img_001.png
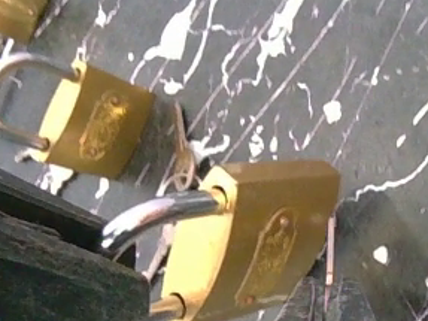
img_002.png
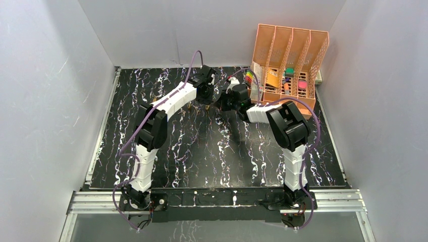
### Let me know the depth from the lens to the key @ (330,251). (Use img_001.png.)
189mm

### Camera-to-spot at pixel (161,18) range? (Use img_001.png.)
263mm

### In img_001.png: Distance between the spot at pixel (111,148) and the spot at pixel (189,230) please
92mm

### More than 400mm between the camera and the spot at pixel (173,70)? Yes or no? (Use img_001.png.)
No

